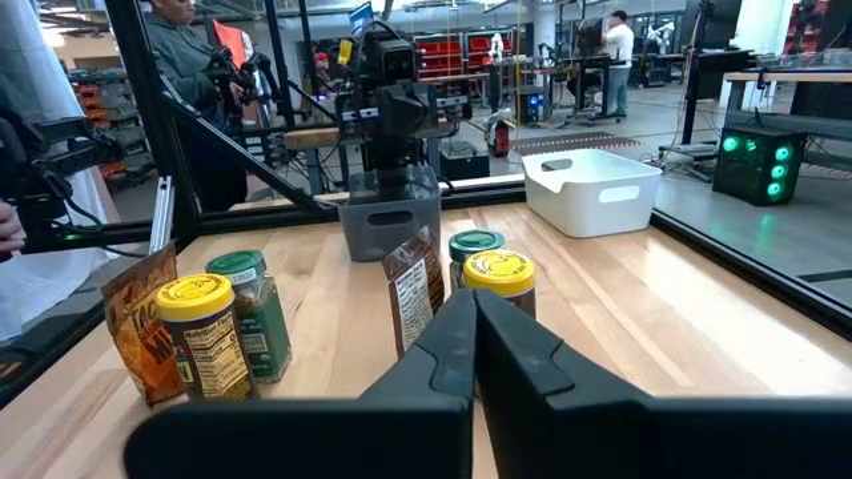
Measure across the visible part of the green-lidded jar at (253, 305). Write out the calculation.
Physical size ≈ 11.1 cm
Opposite edges: (230, 253), (284, 372)
Size in the image = √((284 - 230)² + (372 - 253)²) = 131 px
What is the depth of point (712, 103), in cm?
448.8
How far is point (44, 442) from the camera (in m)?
0.32
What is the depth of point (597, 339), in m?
0.38
